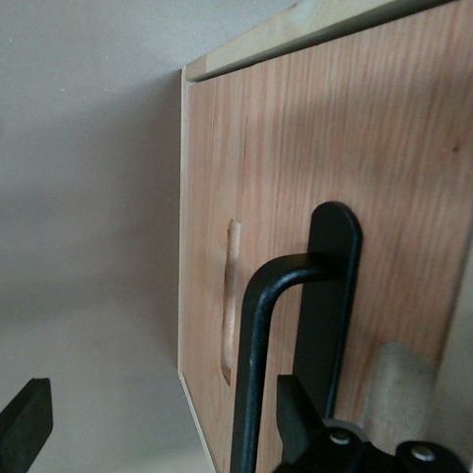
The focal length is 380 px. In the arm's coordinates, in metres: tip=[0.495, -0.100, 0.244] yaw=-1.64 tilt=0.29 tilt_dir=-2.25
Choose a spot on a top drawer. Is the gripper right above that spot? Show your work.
Top drawer: at (315, 197)
Where the gripper would land: (119, 219)
Gap right in the image ≈ 0.064 m
Gap up in the image ≈ 0.070 m
Image right, in the arm's axes = (cos(yaw), sin(yaw)) = (cos(-1.64), sin(-1.64)) = (-0.069, -0.998)
Image up, in the arm's axes = (-sin(yaw), cos(yaw)) = (0.998, -0.069)
Move = gap right × image right + gap up × image up = 0.064 × (-0.069, -0.998) + 0.070 × (0.998, -0.069) = (0.065, -0.069) m
New position = tip + move = (0.495, -0.100) + (0.065, -0.069) = (0.560, -0.169) m
Length of the move = √(0.065² + (-0.069)²) = 0.095 m
Lined up (within 0.02 m)? 0.095 ≥ 0.02, so no
